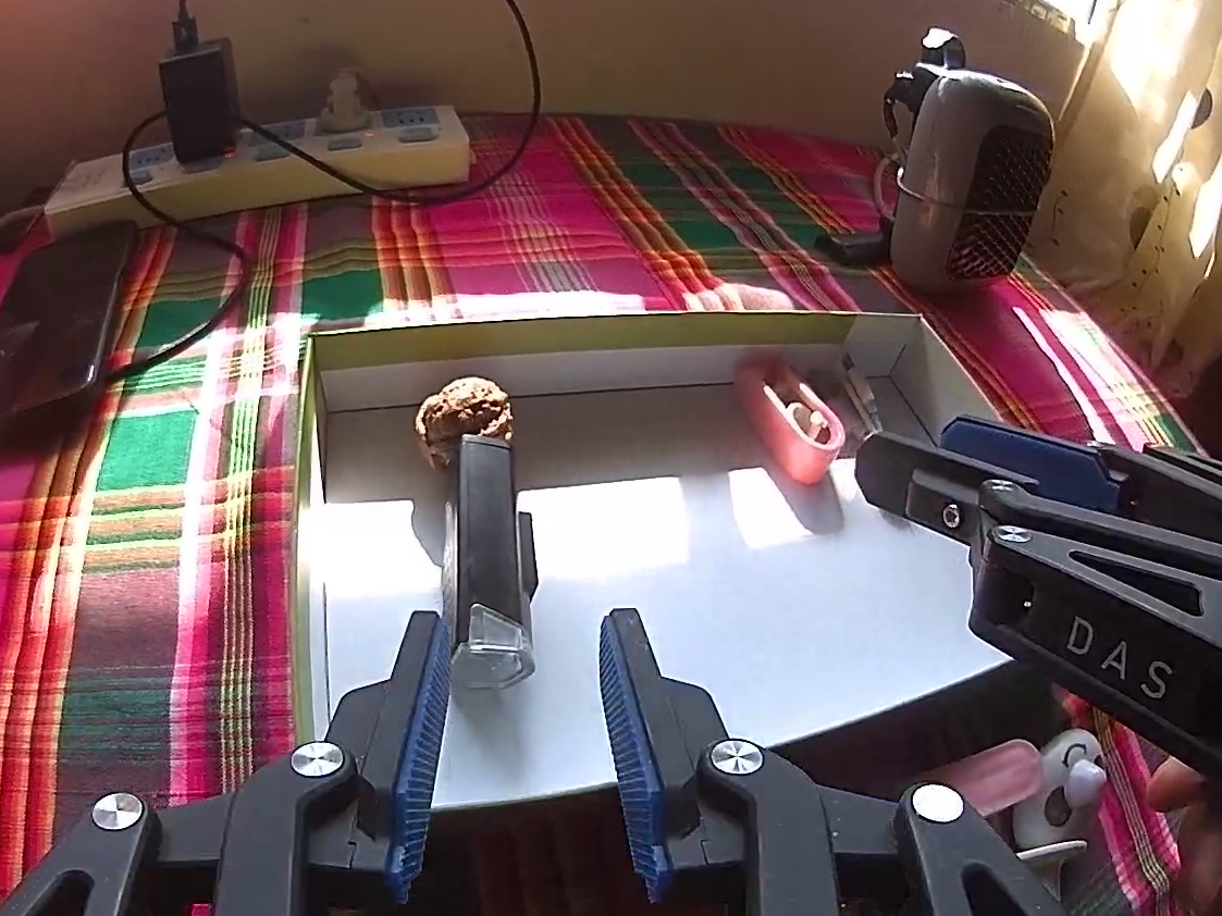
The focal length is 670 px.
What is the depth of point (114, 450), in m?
0.213
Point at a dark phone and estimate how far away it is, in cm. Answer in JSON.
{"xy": [49, 331], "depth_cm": 24.0}
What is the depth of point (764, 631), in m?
0.184
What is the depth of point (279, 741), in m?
0.154
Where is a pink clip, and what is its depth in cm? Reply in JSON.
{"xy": [789, 418], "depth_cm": 21.9}
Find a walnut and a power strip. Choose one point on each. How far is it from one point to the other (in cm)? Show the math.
Walnut: pixel (465, 420), depth ≈ 19.5 cm
Power strip: pixel (261, 168), depth ≈ 32.6 cm
Offset in the image plane ≈ 19.6 cm
Depth offset = 32.6 - 19.5 = 13.1 cm
Straight-line distance = √(offset in the image plane² + depth offset²) = √(19.6² + 13.1²) = 23.6 cm
